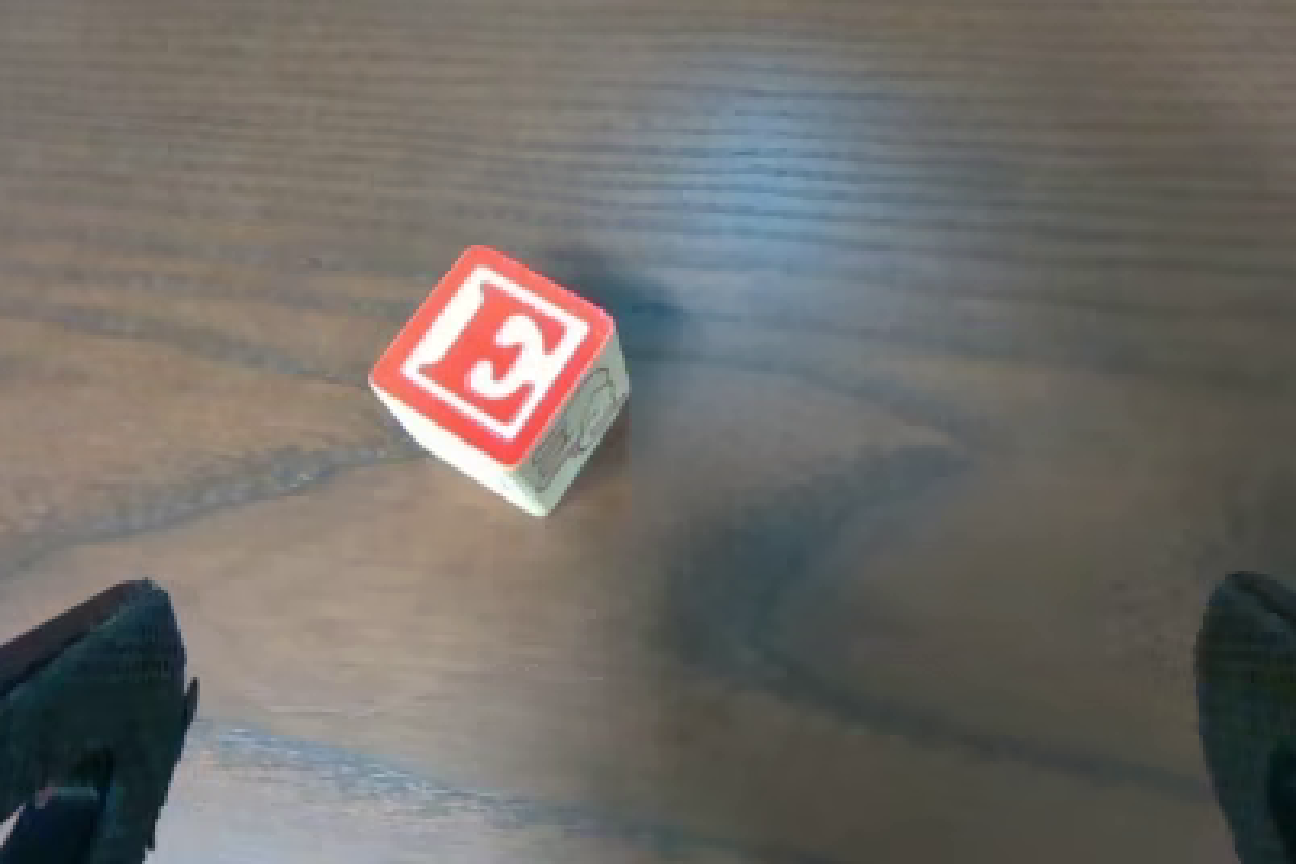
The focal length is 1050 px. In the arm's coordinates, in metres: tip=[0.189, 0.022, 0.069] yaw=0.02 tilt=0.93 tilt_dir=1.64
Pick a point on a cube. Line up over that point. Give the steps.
Cube: at (501, 369)
Spot straight below the gripper: (704, 746)
Offset right in the image ≈ -0.031 m
Offset up in the image ≈ 0.053 m
Image right, in the arm's axes = (cos(yaw), sin(yaw)) = (cos(0.02), sin(0.02)) = (1.000, 0.020)
Image up, in the arm's axes = (-sin(yaw), cos(yaw)) = (-0.020, 1.000)
Move = offset right * image right + offset up * image up = -0.031 * (1.000, 0.020) + 0.053 * (-0.020, 1.000) = (-0.032, 0.052) m
Goal = tip + move = (0.189, 0.022) + (-0.032, 0.052) = (0.157, 0.074) m
Distance to move = sqrt((-0.032)^2 + 0.052^2) = 0.061 m
Lined up to begin with (within 0.02 m)? 0.061 >= 0.02, so no
